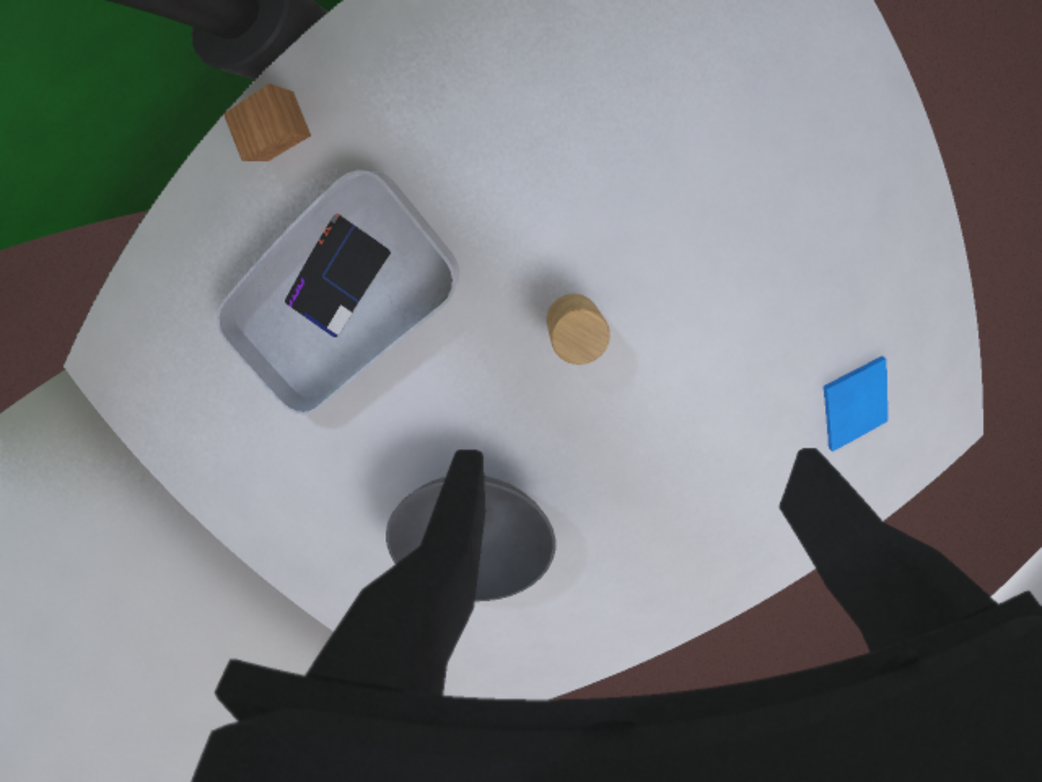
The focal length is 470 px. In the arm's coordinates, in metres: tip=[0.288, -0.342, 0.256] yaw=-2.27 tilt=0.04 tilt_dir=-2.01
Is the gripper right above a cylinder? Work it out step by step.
Cylinder: at (577, 329)
Where the gripper would land: (546, 256)
Gap right in the image ~ 0.020 m
Gap up in the image ~ -0.044 m
Image right, in the arm's axes = (cos(yaw), sin(yaw)) = (cos(-2.27), sin(-2.27)) = (-0.644, -0.765)
Image up, in the arm's axes = (-sin(yaw), cos(yaw)) = (0.765, -0.644)
Move = gap right * image right + gap up * image up = 0.020 * (-0.644, -0.765) + (-0.044) * (0.765, -0.644) = (-0.047, 0.013) m
New position = tip + move = (0.288, -0.342) + (-0.047, 0.013) = (0.241, -0.329) m
Length of the move = sqrt((-0.047)**2 + 0.013**2) = 0.049 m
Lined up (within 0.02 m)? 0.049 >= 0.02, so no
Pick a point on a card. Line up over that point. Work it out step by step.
Card: at (336, 276)
Where the gripper would land: (546, 256)
Gap right in the image ~ -0.161 m
Gap up in the image ~ -0.010 m
Image right, in the arm's axes = (cos(yaw), sin(yaw)) = (cos(-2.27), sin(-2.27)) = (-0.644, -0.765)
Image up, in the arm's axes = (-sin(yaw), cos(yaw)) = (0.765, -0.644)
Move = gap right * image right + gap up * image up = -0.161 * (-0.644, -0.765) + (-0.010) * (0.765, -0.644) = (0.096, 0.130) m
New position = tip + move = (0.288, -0.342) + (0.096, 0.130) = (0.384, -0.212) m
Length of the move = sqrt(0.096**2 + 0.130**2) = 0.162 m
Already lined up (within 0.02 m)? 0.162 >= 0.02, so no
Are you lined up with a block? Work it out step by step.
Block: at (266, 124)
Where the gripper would land: (546, 256)
Gap right in the image ~ -0.193 m
Gap up in the image ~ 0.110 m
Image right, in the arm's axes = (cos(yaw), sin(yaw)) = (cos(-2.27), sin(-2.27)) = (-0.644, -0.765)
Image up, in the arm's axes = (-sin(yaw), cos(yaw)) = (0.765, -0.644)
Move = gap right * image right + gap up * image up = -0.193 * (-0.644, -0.765) + 0.110 * (0.765, -0.644) = (0.208, 0.077) m
New position = tip + move = (0.288, -0.342) + (0.208, 0.077) = (0.496, -0.265) m
Length of the move = sqrt(0.208**2 + 0.077**2) = 0.222 m
Lined up (within 0.02 m)? 0.222 >= 0.02, so no
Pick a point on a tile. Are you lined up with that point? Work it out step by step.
Tile: at (857, 403)
Where the gripper would land: (546, 256)
Gap right in the image ~ 0.322 m
Gap up in the image ~ -0.121 m
Image right, in the arm's axes = (cos(yaw), sin(yaw)) = (cos(-2.27), sin(-2.27)) = (-0.644, -0.765)
Image up, in the arm's axes = (-sin(yaw), cos(yaw)) = (0.765, -0.644)
Move = gap right * image right + gap up * image up = 0.322 * (-0.644, -0.765) + (-0.121) * (0.765, -0.644) = (-0.300, -0.168) m
New position = tip + move = (0.288, -0.342) + (-0.300, -0.168) = (-0.012, -0.510) m
Length of the move = sqrt((-0.300)**2 + (-0.168)**2) = 0.344 m
Lined up (within 0.02 m)? 0.344 >= 0.02, so no
